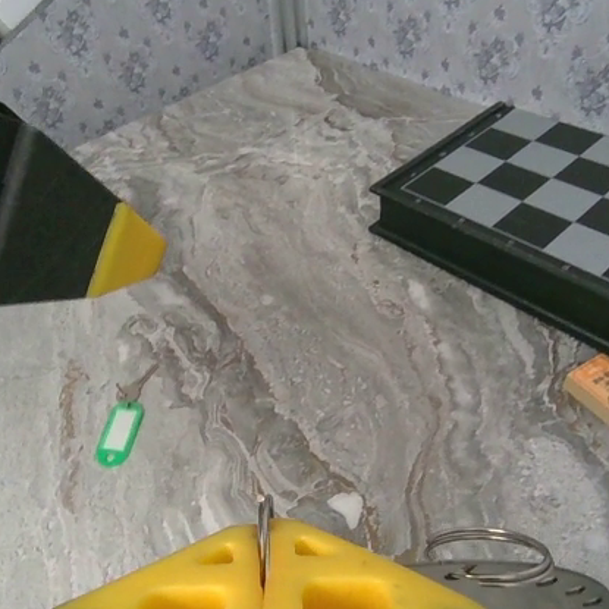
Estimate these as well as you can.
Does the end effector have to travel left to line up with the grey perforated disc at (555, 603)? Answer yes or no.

no

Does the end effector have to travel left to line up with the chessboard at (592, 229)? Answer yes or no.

no

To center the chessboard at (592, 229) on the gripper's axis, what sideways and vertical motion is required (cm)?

right 23.2cm, down 2.8cm

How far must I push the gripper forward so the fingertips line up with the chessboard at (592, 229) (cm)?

31.5cm

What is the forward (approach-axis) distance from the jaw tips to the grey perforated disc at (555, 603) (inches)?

1.4in

